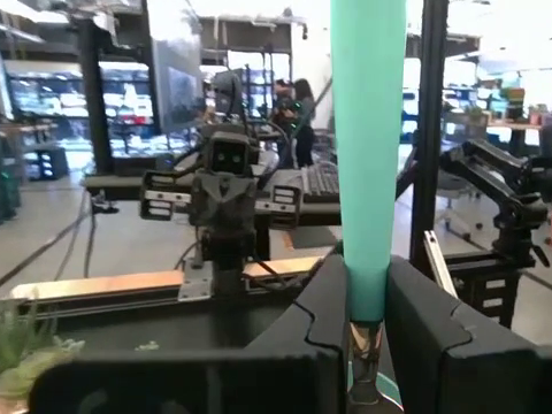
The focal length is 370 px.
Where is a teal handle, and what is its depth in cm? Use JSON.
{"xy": [367, 21], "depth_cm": 6.3}
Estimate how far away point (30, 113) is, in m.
4.297
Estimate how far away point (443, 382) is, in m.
0.063
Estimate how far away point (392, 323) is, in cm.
9.1
